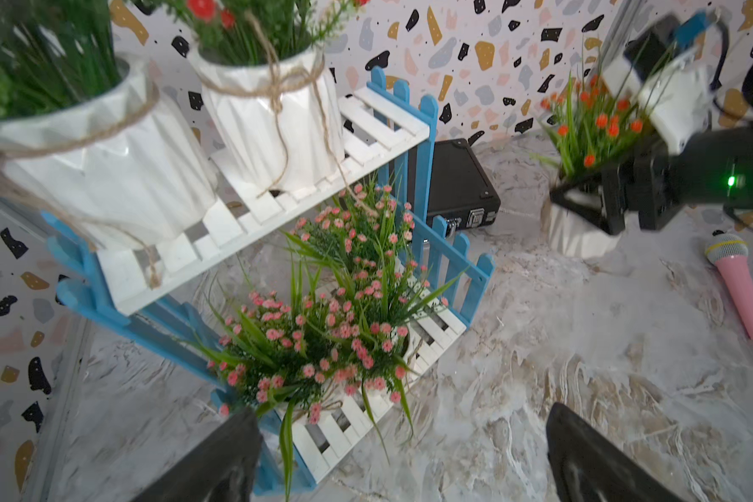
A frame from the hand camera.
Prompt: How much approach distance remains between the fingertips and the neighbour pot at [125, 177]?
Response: ~99 millimetres

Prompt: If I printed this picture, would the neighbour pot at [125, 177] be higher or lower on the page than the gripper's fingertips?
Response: higher

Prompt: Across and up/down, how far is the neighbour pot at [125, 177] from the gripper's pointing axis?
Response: 155 millimetres to the left / 53 millimetres up

